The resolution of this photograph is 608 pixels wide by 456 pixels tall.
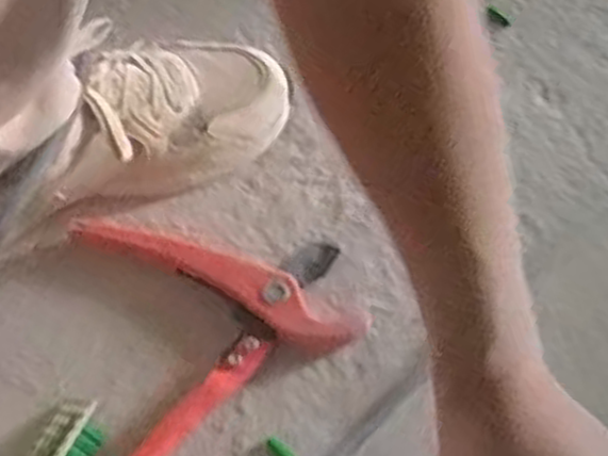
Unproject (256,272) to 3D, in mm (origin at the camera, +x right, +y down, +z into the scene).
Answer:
(-30, 28, 526)

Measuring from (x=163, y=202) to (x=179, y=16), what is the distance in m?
0.204

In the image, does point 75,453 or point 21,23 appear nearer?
point 21,23

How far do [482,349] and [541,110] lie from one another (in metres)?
0.305

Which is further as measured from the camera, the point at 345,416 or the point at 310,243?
the point at 310,243

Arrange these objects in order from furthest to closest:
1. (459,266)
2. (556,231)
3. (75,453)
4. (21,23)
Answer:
(556,231), (75,453), (21,23), (459,266)

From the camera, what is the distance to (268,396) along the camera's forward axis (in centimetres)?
49.5

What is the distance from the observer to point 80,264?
0.560m

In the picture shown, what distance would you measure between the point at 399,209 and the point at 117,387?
0.779 feet

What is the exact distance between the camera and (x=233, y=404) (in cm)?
49.5

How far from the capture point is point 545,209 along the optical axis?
549 millimetres

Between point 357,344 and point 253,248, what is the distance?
0.344 ft

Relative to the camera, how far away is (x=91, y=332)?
1.750ft

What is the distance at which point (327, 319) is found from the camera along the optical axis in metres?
0.509

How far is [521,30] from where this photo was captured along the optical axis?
642mm

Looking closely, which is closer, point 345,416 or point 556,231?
point 345,416

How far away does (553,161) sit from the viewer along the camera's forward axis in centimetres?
57.2

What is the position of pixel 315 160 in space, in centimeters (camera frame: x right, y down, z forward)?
(0.9, -4.9, 59.1)

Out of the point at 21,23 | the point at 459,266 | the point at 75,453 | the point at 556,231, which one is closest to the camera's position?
the point at 459,266

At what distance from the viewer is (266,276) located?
0.523m

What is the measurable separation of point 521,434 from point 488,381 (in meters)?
0.025

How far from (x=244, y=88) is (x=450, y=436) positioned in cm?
30.5

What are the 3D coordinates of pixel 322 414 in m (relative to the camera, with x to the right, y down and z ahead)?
(0.011, 0.111, 0.488)
